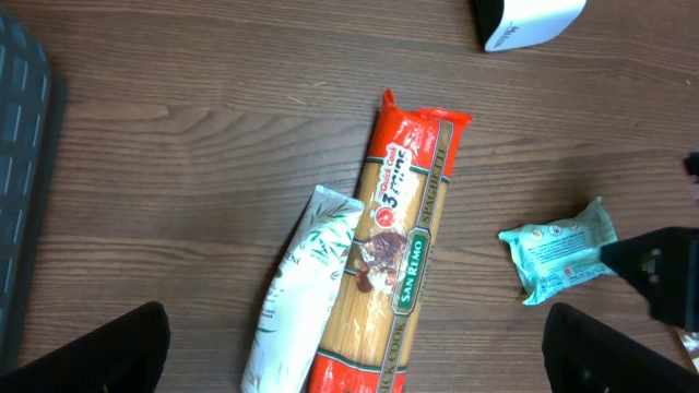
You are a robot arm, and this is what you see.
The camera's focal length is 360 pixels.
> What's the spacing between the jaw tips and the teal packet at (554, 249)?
Approximately 32.7 cm
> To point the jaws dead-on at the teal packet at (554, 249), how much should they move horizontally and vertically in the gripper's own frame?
20.3 cm right, 12.8 cm down
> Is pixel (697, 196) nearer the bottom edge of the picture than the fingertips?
No
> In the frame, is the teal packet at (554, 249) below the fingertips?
No
